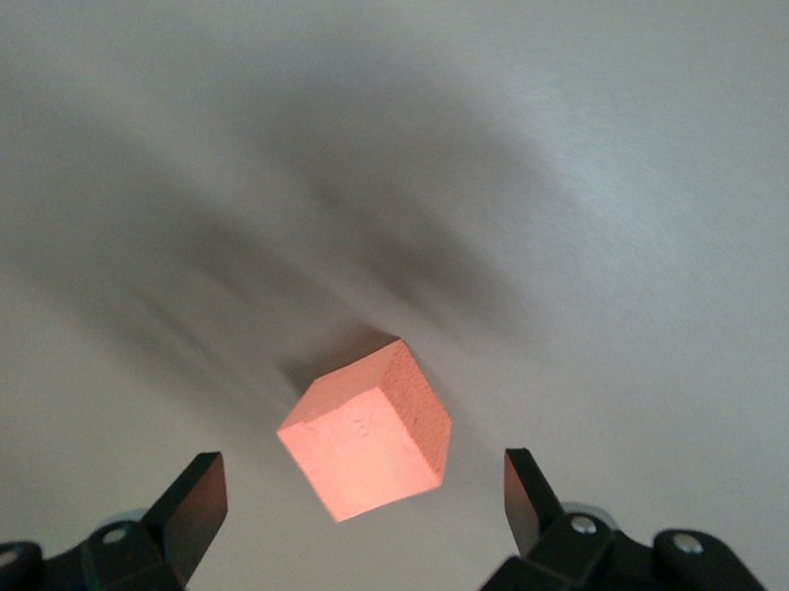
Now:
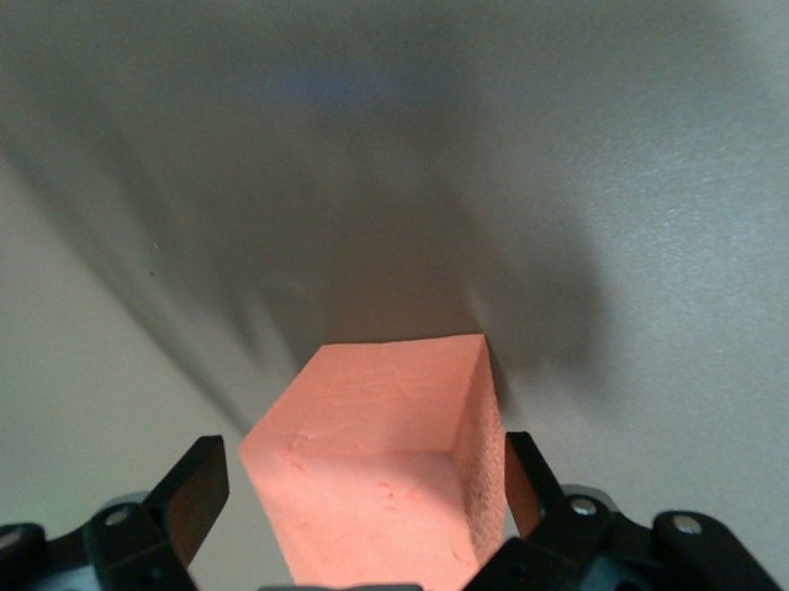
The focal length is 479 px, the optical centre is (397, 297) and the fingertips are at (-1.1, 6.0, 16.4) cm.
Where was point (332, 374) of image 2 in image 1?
[322, 390]
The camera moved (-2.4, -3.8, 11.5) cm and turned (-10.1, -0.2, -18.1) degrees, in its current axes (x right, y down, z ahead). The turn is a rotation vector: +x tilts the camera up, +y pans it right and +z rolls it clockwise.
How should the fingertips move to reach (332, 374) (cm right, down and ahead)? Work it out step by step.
In image 1: (322, 390)
Lens distortion: small
Corrected for the turn = (322, 390) rotated by (10.1, 0.2, 18.1) degrees = (313, 279)
Parallax in y = 279 - 374 = -95 px
Pixels from centre = 279 - 297 = -18 px
Depth = (focal length * move down - pixels from centre * move ahead) / parallax = (479 * (-3.8) - (-18) * 11.5) / (-95) = (-1820.2 - (-207)) / (-95) = -1613.2 / (-95) = 17.0 cm
Right of the camera = (x - centre x) * depth / focal length = (332 - 397) * 17.0 / 479 = -2.3 cm
Down from the camera = (y - centre y) * depth / focal length = (374 - 297) * 17.0 / 479 = 2.7 cm
From the fingertips = (right, down, depth) - fingertips = (-2.3, 2.7, 17.0) - (-1.1, 6.0, 16.4) = (-1.2, -3.3, 0.6) cm
Between the fingers? no
